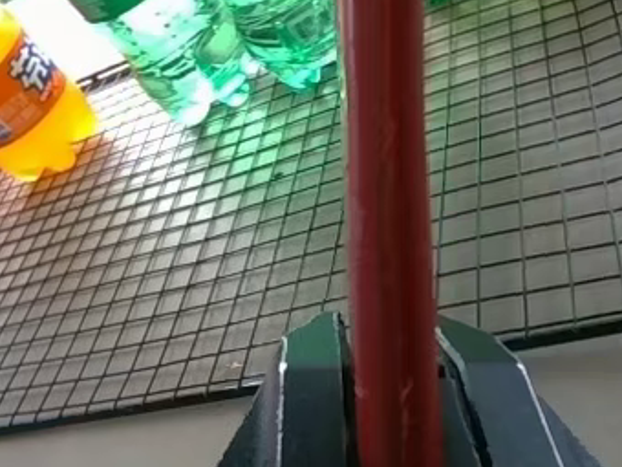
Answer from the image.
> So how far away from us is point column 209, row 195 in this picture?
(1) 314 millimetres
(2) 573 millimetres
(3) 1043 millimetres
1
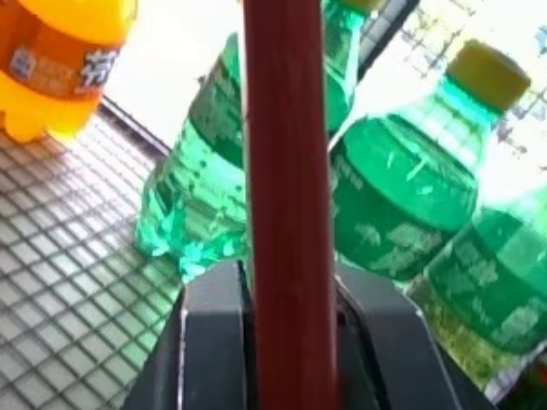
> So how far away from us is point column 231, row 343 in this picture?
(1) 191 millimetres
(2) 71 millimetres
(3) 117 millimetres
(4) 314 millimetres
2
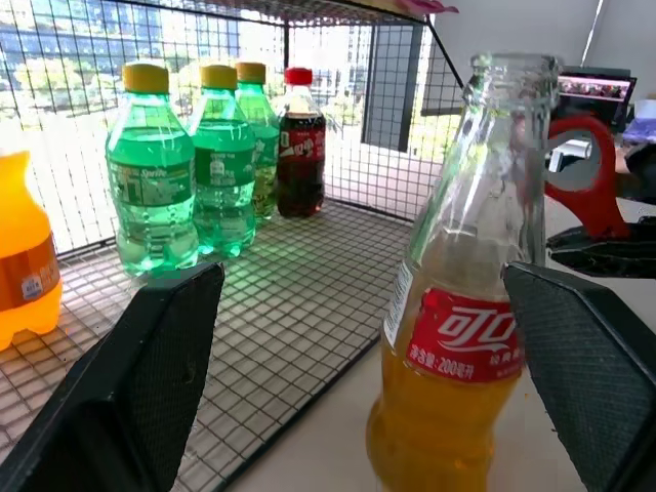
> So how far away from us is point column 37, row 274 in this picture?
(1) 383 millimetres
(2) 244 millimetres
2
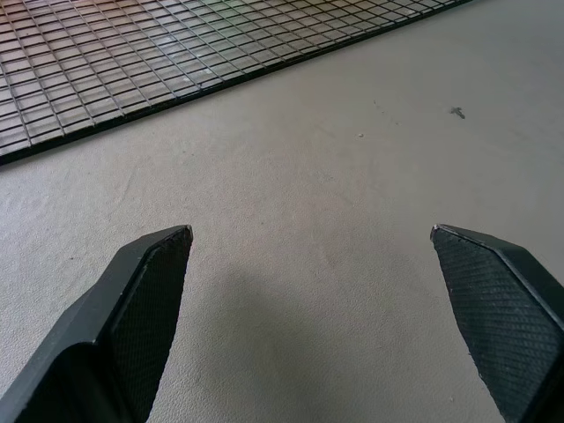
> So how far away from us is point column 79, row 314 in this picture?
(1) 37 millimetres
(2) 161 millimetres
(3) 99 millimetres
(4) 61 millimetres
4
